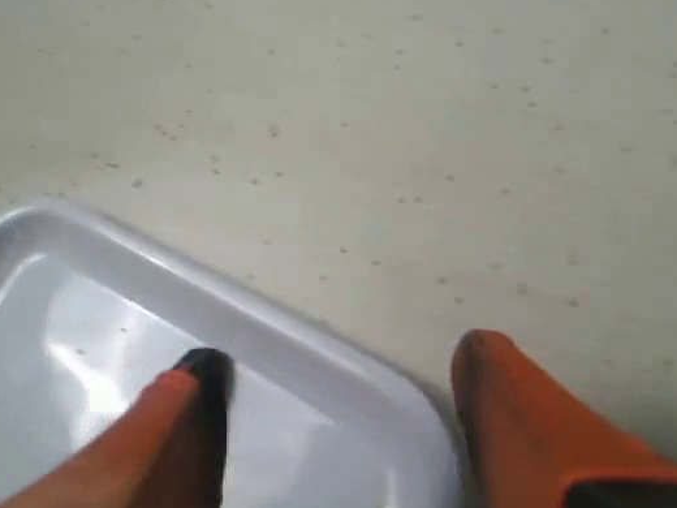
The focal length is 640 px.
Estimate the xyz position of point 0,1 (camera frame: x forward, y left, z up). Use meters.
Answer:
(0.304, 0.162, 0.121)

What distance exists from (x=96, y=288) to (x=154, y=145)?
5.6cm

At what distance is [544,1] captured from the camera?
20.3 cm

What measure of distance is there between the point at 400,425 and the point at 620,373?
0.055 m

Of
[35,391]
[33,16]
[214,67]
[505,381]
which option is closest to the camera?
[505,381]

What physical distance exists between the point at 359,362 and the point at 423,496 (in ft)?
0.116

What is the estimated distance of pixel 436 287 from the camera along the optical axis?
18.2 centimetres

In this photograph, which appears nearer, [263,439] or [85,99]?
[263,439]

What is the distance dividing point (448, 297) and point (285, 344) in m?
0.048

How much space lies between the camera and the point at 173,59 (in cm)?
25.0

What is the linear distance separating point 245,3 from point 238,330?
134 millimetres

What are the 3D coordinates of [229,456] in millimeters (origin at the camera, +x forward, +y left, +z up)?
(183, 30, -56)

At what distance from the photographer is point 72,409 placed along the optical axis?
0.206m

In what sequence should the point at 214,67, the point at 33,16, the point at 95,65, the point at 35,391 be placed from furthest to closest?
1. the point at 33,16
2. the point at 95,65
3. the point at 214,67
4. the point at 35,391

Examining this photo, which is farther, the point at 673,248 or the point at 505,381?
the point at 673,248

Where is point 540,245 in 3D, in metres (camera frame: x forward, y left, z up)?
(0.177, -0.055, 0.002)

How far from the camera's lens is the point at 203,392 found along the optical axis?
4.07 inches

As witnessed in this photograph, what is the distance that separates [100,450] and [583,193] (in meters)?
0.142

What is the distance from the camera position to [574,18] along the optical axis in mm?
197

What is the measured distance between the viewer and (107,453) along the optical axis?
0.082 metres

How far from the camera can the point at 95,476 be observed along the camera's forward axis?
7.7 cm

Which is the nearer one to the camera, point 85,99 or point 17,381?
point 17,381

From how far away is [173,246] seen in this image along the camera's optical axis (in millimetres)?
216
